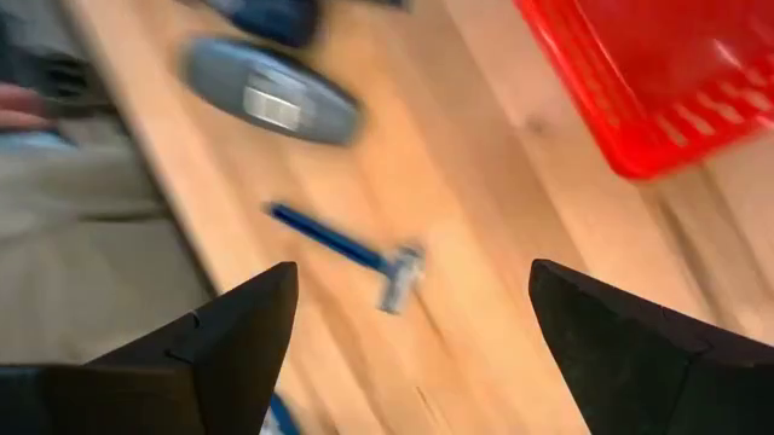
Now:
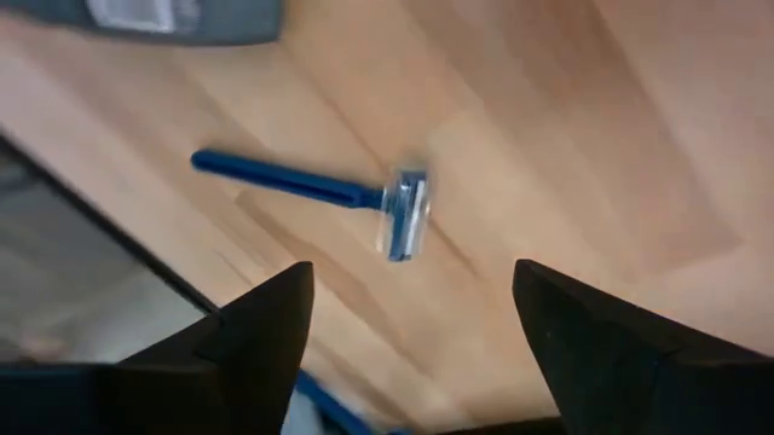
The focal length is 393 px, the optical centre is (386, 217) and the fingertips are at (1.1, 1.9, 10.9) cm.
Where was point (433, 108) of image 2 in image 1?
[433, 211]
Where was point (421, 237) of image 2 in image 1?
[407, 301]
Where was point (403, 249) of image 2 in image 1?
[391, 305]
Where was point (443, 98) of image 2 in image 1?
[440, 207]
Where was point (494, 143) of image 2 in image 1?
[468, 243]
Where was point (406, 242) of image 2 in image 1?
[393, 299]
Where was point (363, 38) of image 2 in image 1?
[399, 159]
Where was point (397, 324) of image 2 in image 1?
[374, 374]
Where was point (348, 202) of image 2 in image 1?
[361, 259]
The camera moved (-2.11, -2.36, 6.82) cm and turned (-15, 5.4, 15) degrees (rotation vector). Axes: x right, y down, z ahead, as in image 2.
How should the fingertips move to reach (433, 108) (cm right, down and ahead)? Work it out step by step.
Match in image 1: (433, 211)
Lens distortion: small
Corrected for the turn = (433, 211) rotated by (15, -5.4, -15) degrees = (380, 99)
Shift in x = 380 - 433 = -53 px
Pixels from centre = 380 - 386 = -6 px
Depth = (focal length * move right - pixels from centre * move ahead) / shift = (393 * (-2.11) - (-6) * 6.82) / (-53) = (-829.23 - (-40.92)) / (-53) = -788.31 / (-53) = 14.9 cm
Right of the camera = (x - centre x) * depth / focal length = (433 - 386) * 14.9 / 393 = 1.8 cm
Down from the camera = (y - centre y) * depth / focal length = (108 - 217) * 14.9 / 393 = -4.1 cm
Offset = (right, down, depth) - fingertips = (1.8, -4.1, 14.9) - (1.1, 1.9, 10.9) = (0.7, -6.0, 4.0) cm
Between the fingers? no
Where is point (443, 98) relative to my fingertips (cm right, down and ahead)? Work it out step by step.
Match in image 1: (440, 207)
Lens distortion: small
Corrected for the turn = (440, 207) rotated by (15, -5.4, -15) degrees = (386, 93)
Shift in x = 386 - 443 = -57 px
Pixels from centre = 386 - 386 = 0 px
Depth = (focal length * move right - pixels from centre * move ahead) / shift = (393 * (-2.11) - 0 * 6.82) / (-57) = (-829.23 - 0) / (-57) = -829.23 / (-57) = 14.5 cm
Right of the camera = (x - centre x) * depth / focal length = (443 - 386) * 14.5 / 393 = 2.1 cm
Down from the camera = (y - centre y) * depth / focal length = (98 - 217) * 14.5 / 393 = -4.4 cm
Offset = (right, down, depth) - fingertips = (2.1, -4.4, 14.5) - (1.1, 1.9, 10.9) = (1.0, -6.3, 3.6) cm
Between the fingers? no
